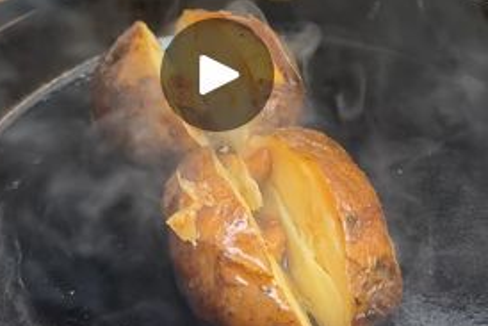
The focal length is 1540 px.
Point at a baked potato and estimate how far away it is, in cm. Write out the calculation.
Location: (282, 243)
Endpoints: (175, 173), (389, 310)
Size in the image = √((389 − 175)² + (310 − 173)²) = 254 px
Real size ≈ 9.5 cm
Depth = focal length × real size / size in the image = 1540 × 9.5 / 254 = 57.6 cm
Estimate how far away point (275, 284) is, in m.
0.56
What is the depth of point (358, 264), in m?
0.56
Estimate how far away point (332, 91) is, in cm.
73.5
